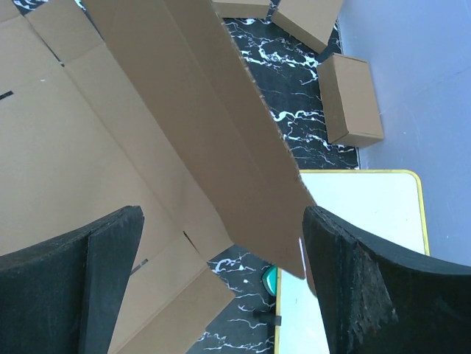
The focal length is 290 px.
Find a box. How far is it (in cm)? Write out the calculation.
Location: (347, 91)
Edges: (342, 55), (357, 146)
Size in the image = √((357 - 342)² + (146 - 55)²) = 92 px
Real size ≈ 18.9 cm
Distance from the camera = focal length · real size / size in the image = 290 · 18.9 / 92 = 59.6 cm
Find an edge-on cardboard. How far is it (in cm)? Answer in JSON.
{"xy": [307, 20], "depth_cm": 61.9}
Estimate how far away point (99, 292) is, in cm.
10.4
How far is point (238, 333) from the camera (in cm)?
42.0
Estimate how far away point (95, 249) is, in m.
0.10
